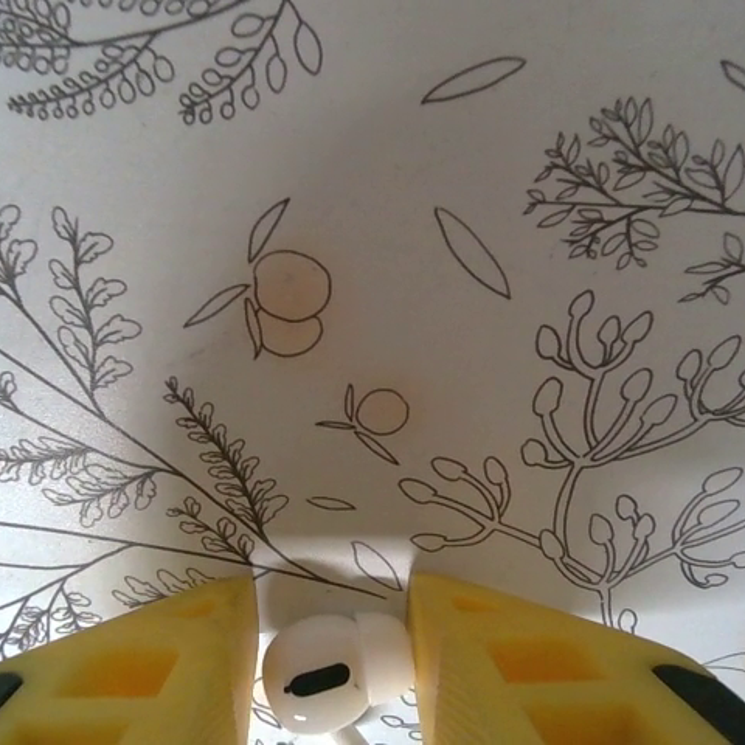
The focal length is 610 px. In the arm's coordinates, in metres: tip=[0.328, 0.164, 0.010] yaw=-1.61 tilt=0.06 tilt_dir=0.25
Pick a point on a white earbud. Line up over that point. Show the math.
White earbud: pixel (325, 675)
Where the gripper would land: (333, 602)
Error right in the picture ~ -0.001 m
Error up in the picture ~ -0.005 m
Picture right, in the arm's axes = (cos(yaw), sin(yaw)) = (cos(-1.61), sin(-1.61)) = (-0.039, -0.999)
Picture up, in the arm's axes = (-sin(yaw), cos(yaw)) = (0.999, -0.039)
Move = error right * picture right + error up * picture up = -0.001 * (-0.039, -0.999) + (-0.005) * (0.999, -0.039) = (-0.005, 0.001) m
Goal = tip + move = (0.328, 0.164) + (-0.005, 0.001) = (0.323, 0.165) m
Distance to move = sqrt((-0.005)**2 + 0.001**2) = 0.005 m
Lined up to begin with (within 0.02 m)? 0.005 < 0.02, so yes
